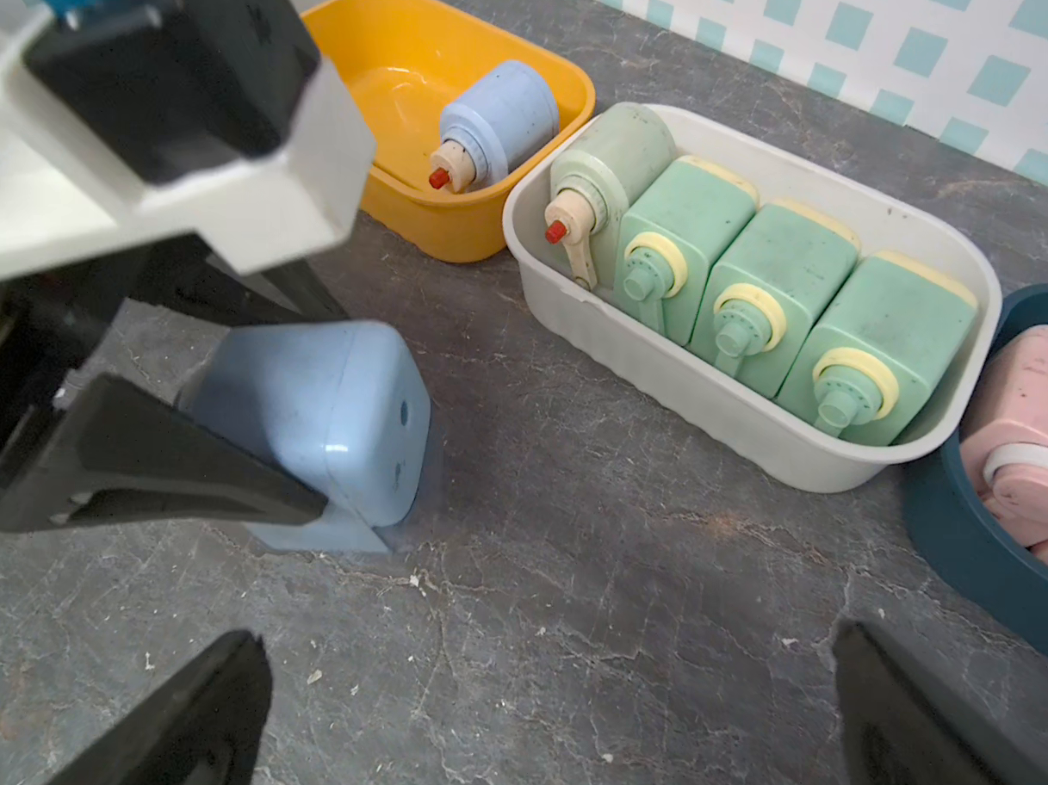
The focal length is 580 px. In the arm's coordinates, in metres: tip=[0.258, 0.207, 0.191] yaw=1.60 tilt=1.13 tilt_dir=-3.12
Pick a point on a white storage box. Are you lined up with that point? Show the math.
White storage box: pixel (801, 457)
Spot straight below the gripper: (542, 772)
Offset right in the picture ~ 0.119 m
Offset up in the picture ~ 0.111 m
Picture right, in the arm's axes = (cos(yaw), sin(yaw)) = (cos(1.60), sin(1.60)) = (-0.029, 1.000)
Picture up, in the arm's axes = (-sin(yaw), cos(yaw)) = (-1.000, -0.029)
Move = offset right * picture right + offset up * picture up = 0.119 * (-0.029, 1.000) + 0.111 * (-1.000, -0.029) = (-0.114, 0.116) m
Goal = tip + move = (0.258, 0.207) + (-0.114, 0.116) = (0.144, 0.323) m
Length of the move = sqrt((-0.114)**2 + 0.116**2) = 0.163 m
Lined up (within 0.02 m)? 0.163 >= 0.02, so no
